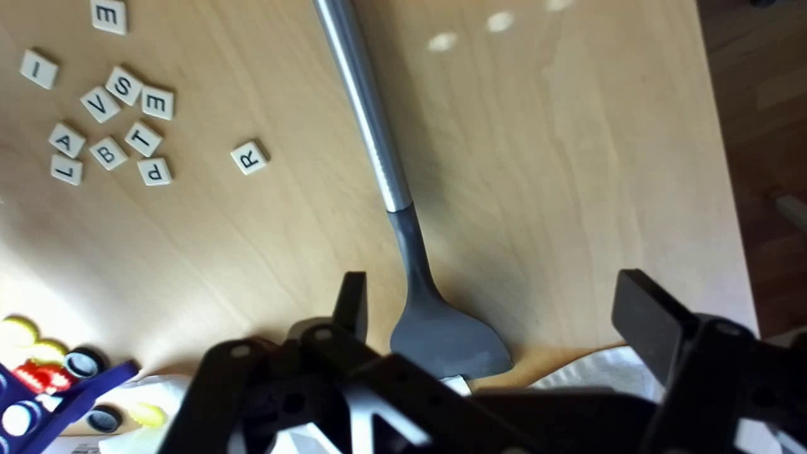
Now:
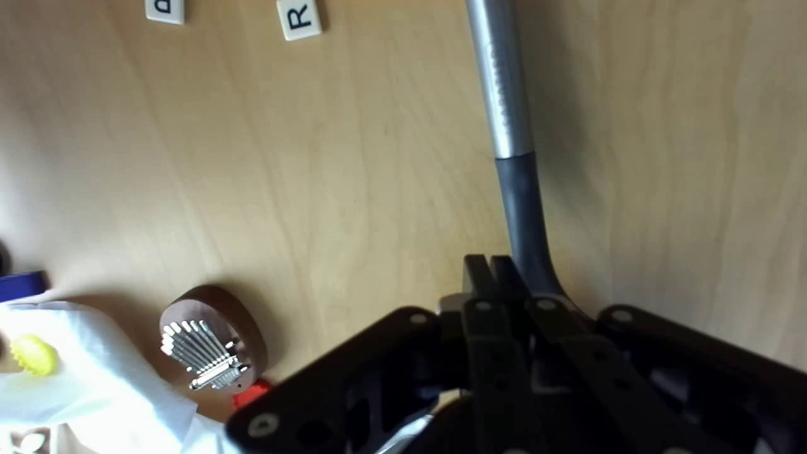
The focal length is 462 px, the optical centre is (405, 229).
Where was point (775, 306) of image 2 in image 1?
[626, 252]
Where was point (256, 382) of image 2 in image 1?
hidden
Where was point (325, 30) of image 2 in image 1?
[269, 161]
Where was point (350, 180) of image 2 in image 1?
[320, 248]
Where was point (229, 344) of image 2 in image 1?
hidden
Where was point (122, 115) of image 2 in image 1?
[151, 247]
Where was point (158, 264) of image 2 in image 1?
[210, 334]
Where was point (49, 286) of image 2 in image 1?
[140, 367]
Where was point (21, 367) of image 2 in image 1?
[141, 424]
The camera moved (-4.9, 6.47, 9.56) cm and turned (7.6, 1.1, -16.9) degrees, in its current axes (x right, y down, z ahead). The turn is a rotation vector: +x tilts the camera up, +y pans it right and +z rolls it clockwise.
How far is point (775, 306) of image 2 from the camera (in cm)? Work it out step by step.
Match in image 1: (626, 252)
Lens distortion: small
Corrected for the turn = (626, 252) rotated by (-7.6, -1.1, 16.9) degrees = (595, 376)
Parallax in x = 595 - 775 = -180 px
Pixels from centre = 595 - 405 = 190 px
Depth = (focal length × move right - pixels from centre × move ahead) / parallax = (462 × (-4.9) - 190 × 9.56) / (-180) = (-2263.8 - 1816.4) / (-180) = -4080.2 / (-180) = 22.7 cm
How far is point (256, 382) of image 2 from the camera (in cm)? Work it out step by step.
Match in image 1: hidden, so can't triangulate
Estimated depth ≈ 29.6 cm
